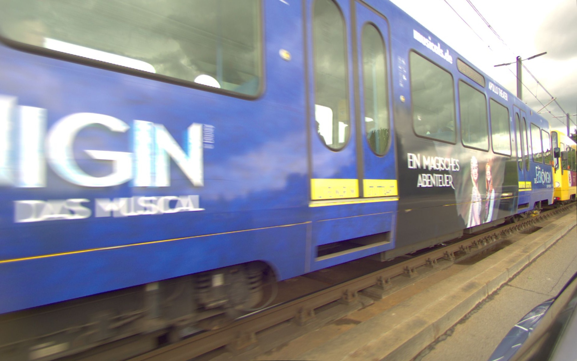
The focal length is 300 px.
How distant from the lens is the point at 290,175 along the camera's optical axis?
2422mm

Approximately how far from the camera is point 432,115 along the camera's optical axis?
894 cm

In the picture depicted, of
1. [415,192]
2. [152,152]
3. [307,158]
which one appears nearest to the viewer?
[152,152]

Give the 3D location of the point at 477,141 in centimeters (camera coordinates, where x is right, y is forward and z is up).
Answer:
(391, 604, 69)

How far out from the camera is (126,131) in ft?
5.40

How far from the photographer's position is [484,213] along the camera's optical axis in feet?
18.2

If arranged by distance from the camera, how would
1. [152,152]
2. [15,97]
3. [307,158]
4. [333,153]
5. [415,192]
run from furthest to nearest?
1. [415,192]
2. [333,153]
3. [307,158]
4. [152,152]
5. [15,97]

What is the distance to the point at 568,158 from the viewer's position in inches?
499

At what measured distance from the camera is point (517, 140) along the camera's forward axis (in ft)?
23.6

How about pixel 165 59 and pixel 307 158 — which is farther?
pixel 307 158

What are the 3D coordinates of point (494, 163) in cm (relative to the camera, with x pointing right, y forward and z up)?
(407, 578, 25)

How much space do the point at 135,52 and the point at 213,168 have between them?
74cm

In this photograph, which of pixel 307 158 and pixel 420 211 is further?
pixel 420 211

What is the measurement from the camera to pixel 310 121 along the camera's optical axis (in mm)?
2513

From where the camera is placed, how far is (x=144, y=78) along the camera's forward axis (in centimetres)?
170

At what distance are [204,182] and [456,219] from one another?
166 inches

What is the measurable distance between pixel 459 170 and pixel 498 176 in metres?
2.10

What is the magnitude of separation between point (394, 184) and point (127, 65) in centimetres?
279

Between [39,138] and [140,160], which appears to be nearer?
[39,138]

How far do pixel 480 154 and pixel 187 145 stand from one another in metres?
5.44

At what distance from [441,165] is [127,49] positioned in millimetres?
4154

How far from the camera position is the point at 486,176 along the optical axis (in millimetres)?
5572

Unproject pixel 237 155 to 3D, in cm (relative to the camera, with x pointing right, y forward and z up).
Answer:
(-32, 204, 14)
